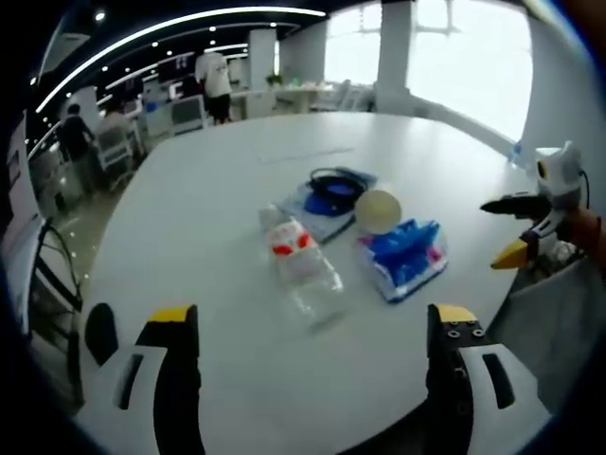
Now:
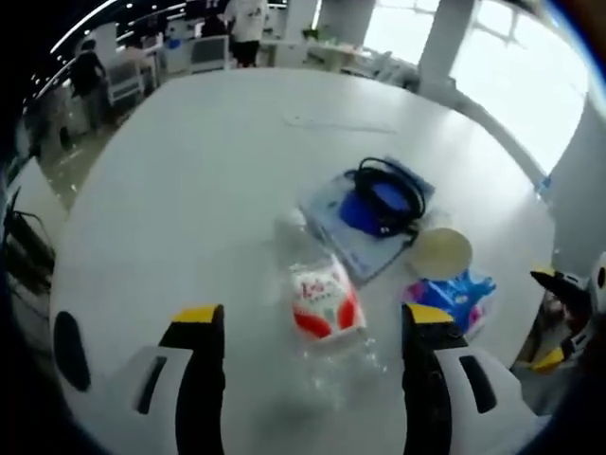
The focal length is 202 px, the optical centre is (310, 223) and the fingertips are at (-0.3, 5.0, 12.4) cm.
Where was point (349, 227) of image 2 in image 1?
[312, 214]
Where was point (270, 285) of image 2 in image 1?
[259, 257]
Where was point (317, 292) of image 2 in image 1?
[283, 233]
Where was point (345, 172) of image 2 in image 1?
[306, 182]
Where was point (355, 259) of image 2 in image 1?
[315, 228]
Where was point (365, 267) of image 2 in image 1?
[322, 231]
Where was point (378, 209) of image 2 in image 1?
[330, 198]
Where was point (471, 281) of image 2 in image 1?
[417, 227]
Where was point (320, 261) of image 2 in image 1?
[285, 220]
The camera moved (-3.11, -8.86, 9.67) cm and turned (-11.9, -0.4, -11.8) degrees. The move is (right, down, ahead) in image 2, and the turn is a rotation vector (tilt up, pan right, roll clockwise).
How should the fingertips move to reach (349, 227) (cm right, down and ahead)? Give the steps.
In image 1: (312, 214)
Lens distortion: small
Without the rotation = (312, 214) rotated by (11.9, 0.4, 11.8) degrees = (320, 172)
Disparity in y = 172 - 227 = -55 px
Pixels from centre = 172 - 223 = -51 px
Depth = (focal length × move down - pixels from centre × move ahead) / disparity = (202 × (-8.86) - (-51) × 9.67) / (-55) = (-1789.72 - (-493.17)) / (-55) = -1296.55 / (-55) = 23.6 cm
Right of the camera ≈ 4.7 cm
Down from the camera ≈ 0.6 cm
Offset = (right, down, depth) - fingertips = (4.7, 0.6, 23.6) - (-0.3, 5.0, 12.4) = (5.0, -4.4, 11.2) cm
Between the fingers? no
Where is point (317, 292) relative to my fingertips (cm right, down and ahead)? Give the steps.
In image 1: (283, 233)
Lens distortion: small
Without the rotation = (283, 233) rotated by (11.9, 0.4, 11.8) degrees = (287, 185)
Disparity in y = 185 - 292 = -107 px
Pixels from centre = 185 - 223 = -38 px
Depth = (focal length × move down - pixels from centre × move ahead) / disparity = (202 × (-8.86) - (-38) × 9.67) / (-107) = (-1789.72 - (-367.46)) / (-107) = -1422.26 / (-107) = 13.3 cm
Right of the camera ≈ 0.5 cm
Down from the camera ≈ 4.8 cm
Offset = (right, down, depth) - fingertips = (0.5, 4.8, 13.3) - (-0.3, 5.0, 12.4) = (0.8, -0.2, 0.9) cm
Between the fingers? maybe
